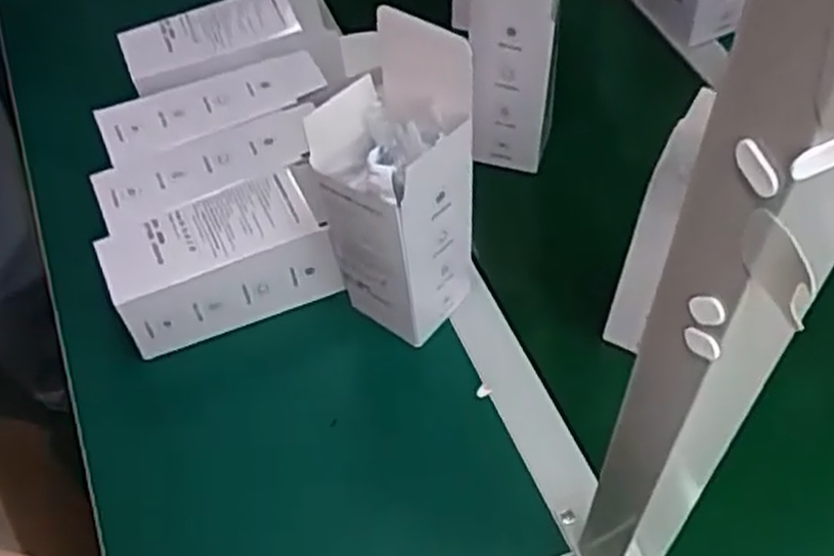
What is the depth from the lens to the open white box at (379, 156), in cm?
57.7
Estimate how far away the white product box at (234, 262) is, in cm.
65.6
